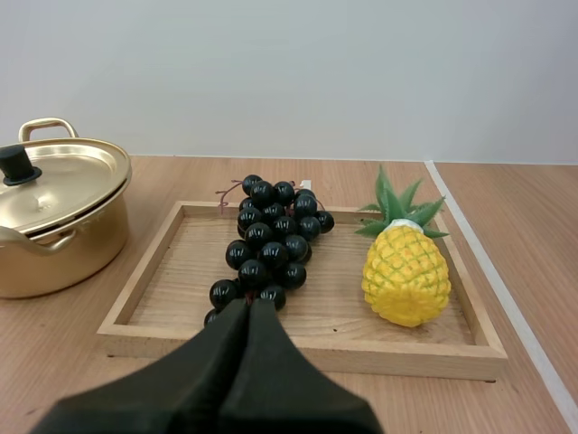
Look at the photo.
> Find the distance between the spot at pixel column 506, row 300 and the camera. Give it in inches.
10.9 inches.
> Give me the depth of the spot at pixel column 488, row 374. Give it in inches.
8.7 inches.
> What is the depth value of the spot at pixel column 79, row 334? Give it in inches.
10.0 inches.
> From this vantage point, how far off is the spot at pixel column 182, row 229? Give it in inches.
13.4 inches.
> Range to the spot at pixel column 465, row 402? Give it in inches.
8.4 inches.
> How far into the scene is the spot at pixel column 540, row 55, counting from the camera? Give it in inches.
15.1 inches.
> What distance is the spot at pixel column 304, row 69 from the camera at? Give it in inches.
16.1 inches.
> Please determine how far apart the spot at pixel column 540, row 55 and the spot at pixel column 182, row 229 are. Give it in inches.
16.9 inches.
